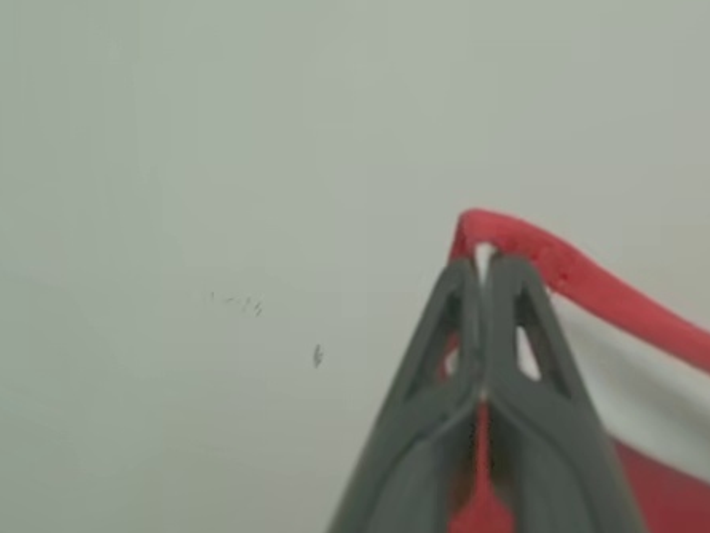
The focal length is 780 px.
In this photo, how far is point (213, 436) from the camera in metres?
0.470

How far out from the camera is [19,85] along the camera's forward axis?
1.303 feet

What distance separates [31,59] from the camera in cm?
39.6

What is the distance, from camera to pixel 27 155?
0.402m

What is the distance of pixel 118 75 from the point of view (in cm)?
40.5
